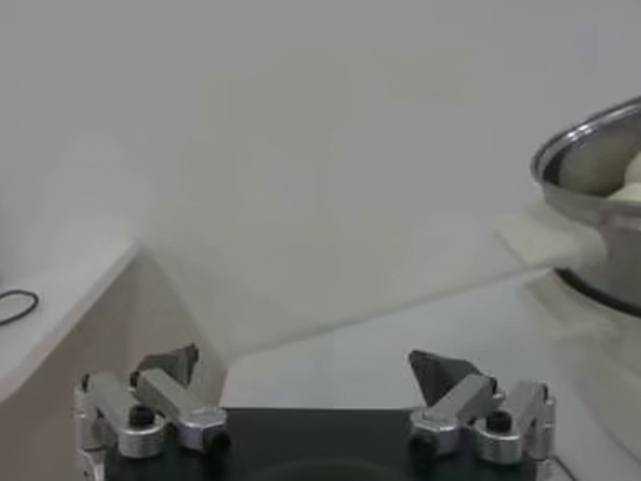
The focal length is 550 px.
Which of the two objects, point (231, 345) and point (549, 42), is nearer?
point (549, 42)

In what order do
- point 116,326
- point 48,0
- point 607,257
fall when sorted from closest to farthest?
point 607,257
point 48,0
point 116,326

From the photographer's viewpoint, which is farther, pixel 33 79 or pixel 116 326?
pixel 116 326

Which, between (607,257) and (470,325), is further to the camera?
(470,325)

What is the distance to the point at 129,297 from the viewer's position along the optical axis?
2.431ft

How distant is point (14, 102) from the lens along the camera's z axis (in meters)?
0.678

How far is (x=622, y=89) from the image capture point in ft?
2.183

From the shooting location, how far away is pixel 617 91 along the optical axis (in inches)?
26.22

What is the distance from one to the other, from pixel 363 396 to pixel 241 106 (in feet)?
1.229

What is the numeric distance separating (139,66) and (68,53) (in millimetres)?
93

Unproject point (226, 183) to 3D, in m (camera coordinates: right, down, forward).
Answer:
(-0.123, -0.074, 0.701)

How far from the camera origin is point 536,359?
555 mm

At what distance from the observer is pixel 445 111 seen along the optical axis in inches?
26.55

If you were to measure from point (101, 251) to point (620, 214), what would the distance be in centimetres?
61.3

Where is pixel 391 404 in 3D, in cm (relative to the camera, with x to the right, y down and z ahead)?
(7.1, 16.5, 55.9)

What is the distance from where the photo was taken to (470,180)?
0.697m

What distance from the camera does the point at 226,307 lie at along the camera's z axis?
2.435 feet

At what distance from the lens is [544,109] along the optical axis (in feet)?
2.208

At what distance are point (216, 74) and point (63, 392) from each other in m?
0.509

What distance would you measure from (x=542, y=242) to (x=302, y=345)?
1.426 ft

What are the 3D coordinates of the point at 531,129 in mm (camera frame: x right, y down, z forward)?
(256, -136, 680)

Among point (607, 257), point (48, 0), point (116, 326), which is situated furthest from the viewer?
point (116, 326)

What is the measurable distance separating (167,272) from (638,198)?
55.3 cm
